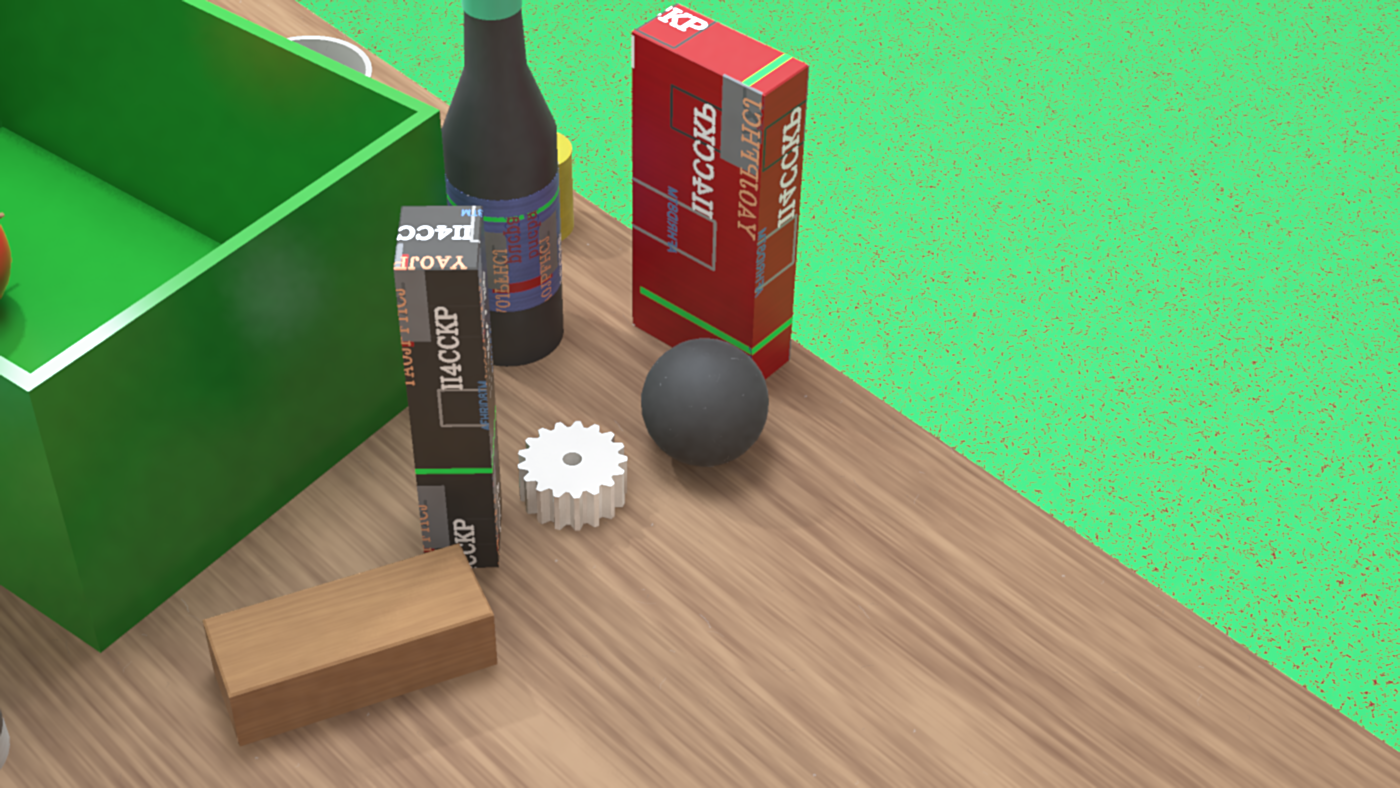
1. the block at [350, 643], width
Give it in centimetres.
My estimate is 6.0 centimetres.
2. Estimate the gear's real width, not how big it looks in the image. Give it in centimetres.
Maybe 5.4 centimetres.
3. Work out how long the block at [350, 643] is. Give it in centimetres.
12.7 centimetres.
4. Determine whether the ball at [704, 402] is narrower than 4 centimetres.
nope
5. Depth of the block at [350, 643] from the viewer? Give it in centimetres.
Its depth is about 93.2 centimetres.
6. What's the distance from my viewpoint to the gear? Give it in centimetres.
Depth: 103.4 centimetres.
